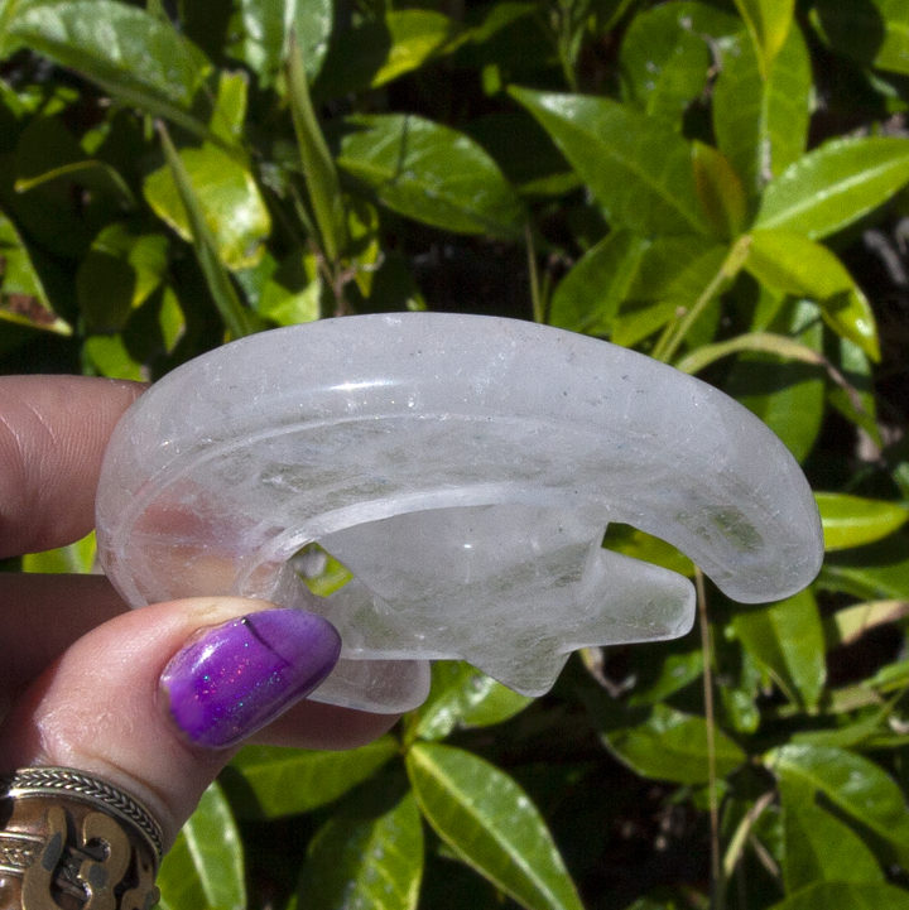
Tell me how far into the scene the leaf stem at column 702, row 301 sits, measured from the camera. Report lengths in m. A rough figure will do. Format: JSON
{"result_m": 0.22}

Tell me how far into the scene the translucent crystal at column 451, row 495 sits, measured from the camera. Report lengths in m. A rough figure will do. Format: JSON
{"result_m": 0.16}

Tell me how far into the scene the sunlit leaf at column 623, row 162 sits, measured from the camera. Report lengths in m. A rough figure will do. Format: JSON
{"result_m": 0.23}

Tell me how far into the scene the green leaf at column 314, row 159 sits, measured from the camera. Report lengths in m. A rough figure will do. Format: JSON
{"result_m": 0.22}

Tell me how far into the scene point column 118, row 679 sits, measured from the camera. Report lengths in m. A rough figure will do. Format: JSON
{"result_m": 0.16}

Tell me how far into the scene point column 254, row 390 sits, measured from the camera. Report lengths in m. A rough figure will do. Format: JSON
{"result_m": 0.15}

